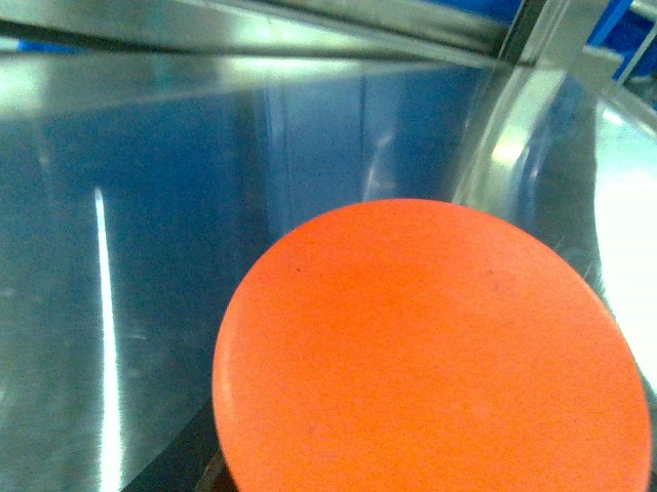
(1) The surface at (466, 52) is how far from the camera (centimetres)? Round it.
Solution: 48
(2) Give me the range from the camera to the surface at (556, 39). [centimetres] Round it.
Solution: 47
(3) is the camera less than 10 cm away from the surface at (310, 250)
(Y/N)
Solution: Y
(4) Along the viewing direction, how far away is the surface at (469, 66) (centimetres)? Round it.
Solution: 47
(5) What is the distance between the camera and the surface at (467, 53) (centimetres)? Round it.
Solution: 48
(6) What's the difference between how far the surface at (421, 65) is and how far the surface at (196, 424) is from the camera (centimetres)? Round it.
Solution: 39
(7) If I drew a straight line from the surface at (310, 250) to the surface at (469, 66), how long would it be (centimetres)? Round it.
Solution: 48
